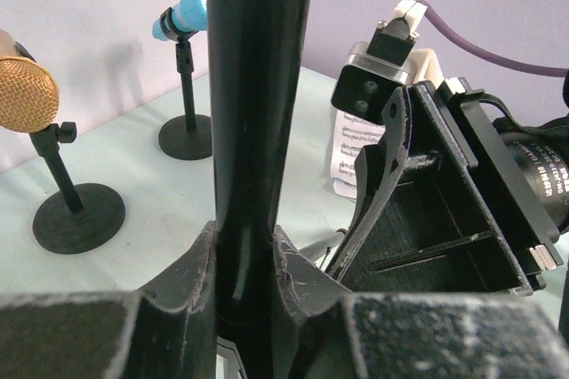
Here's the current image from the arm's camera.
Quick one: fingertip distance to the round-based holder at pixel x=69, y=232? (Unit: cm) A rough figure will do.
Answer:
35
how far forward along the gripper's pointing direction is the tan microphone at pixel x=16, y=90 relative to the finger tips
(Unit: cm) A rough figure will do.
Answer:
10
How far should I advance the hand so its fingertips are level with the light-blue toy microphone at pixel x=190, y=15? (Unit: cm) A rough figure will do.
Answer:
31
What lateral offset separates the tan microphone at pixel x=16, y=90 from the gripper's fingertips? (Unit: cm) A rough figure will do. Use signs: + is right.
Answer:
-15
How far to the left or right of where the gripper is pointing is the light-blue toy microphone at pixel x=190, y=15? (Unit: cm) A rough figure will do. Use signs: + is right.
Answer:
-7
